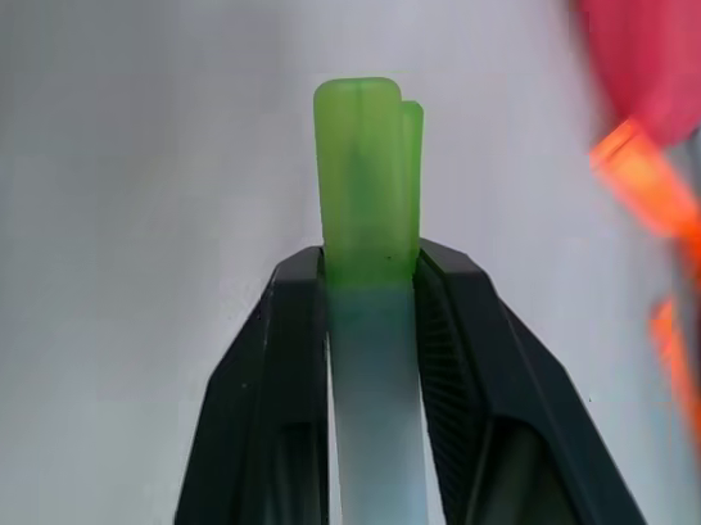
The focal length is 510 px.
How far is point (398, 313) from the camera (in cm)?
8.6
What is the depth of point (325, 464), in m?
0.062
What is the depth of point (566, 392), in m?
0.061
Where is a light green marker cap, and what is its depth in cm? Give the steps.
Pixel: (366, 130)
Opposite edges: (368, 78), (368, 284)
Apparent size = 284 - 78 = 206 px
Physical size ≈ 3.4 cm
Distance = focal length * physical size / apparent size = 510 * 3.4 / 206 = 8.4 cm
